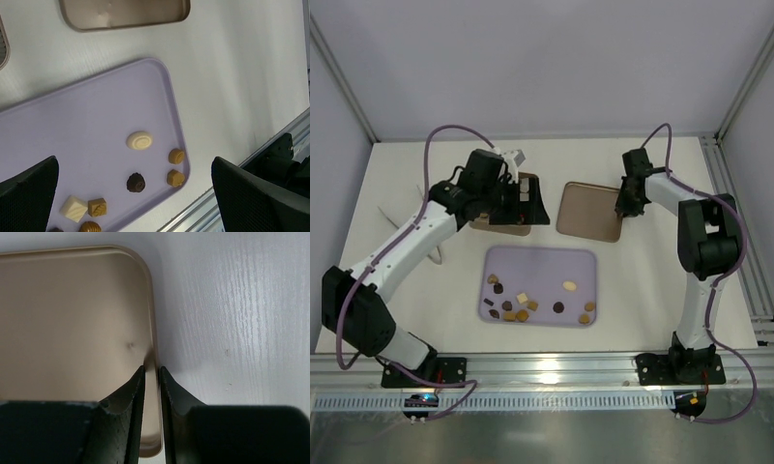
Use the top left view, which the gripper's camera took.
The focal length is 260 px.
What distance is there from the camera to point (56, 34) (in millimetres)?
293

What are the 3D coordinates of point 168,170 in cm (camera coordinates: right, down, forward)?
(2.2, 9.0, 41.5)

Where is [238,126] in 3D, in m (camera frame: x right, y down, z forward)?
(0.158, 0.021, 0.498)

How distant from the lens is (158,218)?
41.9 centimetres

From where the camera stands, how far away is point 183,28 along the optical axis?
1.287 feet

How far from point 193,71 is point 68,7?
20.9cm

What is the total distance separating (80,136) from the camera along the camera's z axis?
0.32m

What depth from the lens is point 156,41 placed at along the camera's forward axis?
0.37 metres

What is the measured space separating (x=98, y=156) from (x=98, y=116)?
0.06 m

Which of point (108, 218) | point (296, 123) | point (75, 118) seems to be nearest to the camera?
point (75, 118)

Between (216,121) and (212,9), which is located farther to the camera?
(216,121)

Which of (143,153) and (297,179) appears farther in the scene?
(297,179)

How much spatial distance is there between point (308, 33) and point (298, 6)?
8.9 centimetres

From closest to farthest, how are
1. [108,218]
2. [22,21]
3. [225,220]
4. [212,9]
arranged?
[225,220] < [22,21] < [108,218] < [212,9]

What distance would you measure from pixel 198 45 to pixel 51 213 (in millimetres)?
325

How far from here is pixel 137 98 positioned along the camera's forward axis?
1.191 ft

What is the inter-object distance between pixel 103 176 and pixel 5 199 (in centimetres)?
27.6

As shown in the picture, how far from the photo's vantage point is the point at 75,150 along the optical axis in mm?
322

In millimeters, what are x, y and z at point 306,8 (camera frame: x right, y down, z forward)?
(329, -233, 586)

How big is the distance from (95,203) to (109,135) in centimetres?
9.4

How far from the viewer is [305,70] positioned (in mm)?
606

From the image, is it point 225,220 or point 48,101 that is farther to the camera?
point 48,101

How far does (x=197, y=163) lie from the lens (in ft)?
1.48
